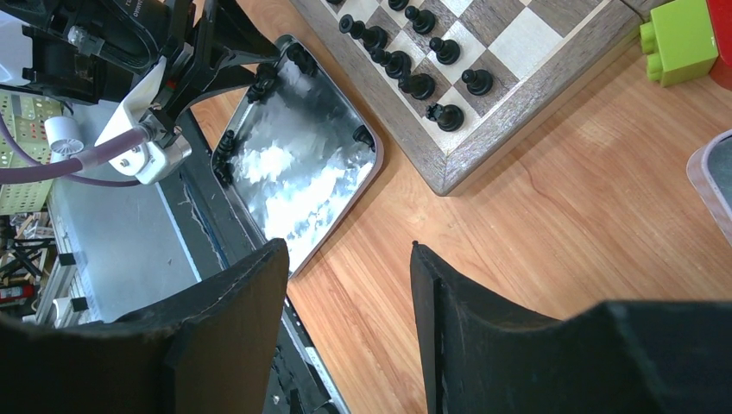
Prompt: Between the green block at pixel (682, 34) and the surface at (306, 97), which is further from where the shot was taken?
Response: The surface at (306, 97) is more distant.

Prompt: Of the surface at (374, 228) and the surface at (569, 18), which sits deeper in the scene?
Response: I think the surface at (374, 228).

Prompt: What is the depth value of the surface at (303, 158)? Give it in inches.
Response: Maybe 14.0 in.

